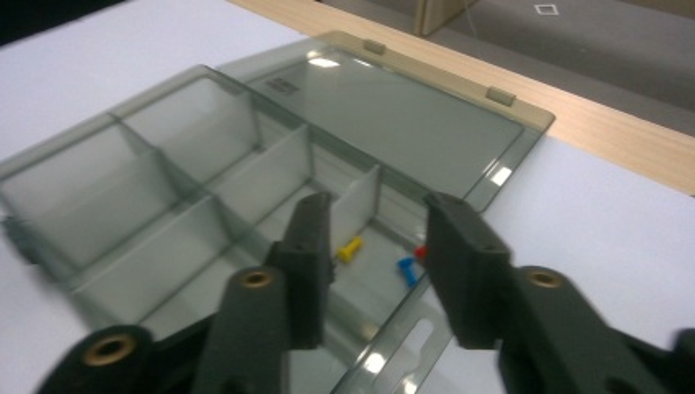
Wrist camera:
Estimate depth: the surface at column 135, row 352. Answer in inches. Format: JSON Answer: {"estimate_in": 2.2}
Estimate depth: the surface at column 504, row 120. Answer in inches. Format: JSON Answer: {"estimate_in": 9.9}
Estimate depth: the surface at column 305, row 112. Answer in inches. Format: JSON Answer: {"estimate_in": 10.3}
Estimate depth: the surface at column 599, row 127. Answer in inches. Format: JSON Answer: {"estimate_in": 11.2}
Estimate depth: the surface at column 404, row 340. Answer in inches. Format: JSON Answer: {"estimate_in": 4.9}
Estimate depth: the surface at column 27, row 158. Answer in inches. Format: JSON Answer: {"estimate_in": 7.1}
